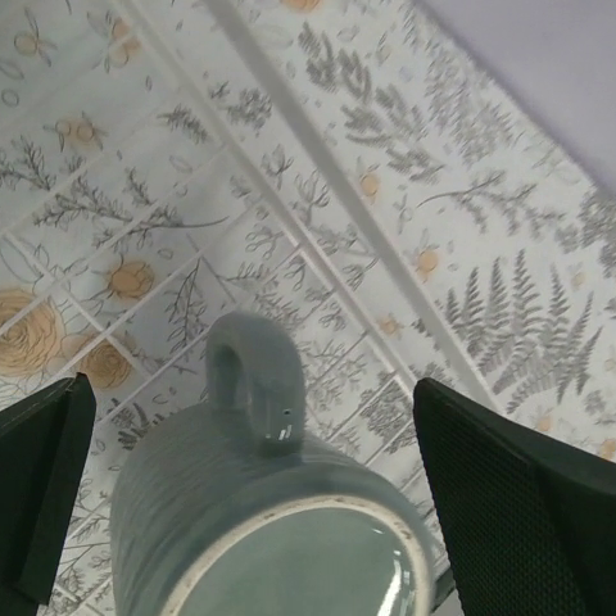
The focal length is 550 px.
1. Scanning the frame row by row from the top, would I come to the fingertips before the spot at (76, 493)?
yes
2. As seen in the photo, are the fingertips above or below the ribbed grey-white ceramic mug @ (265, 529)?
above
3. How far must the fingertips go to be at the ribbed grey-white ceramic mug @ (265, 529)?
4.0cm
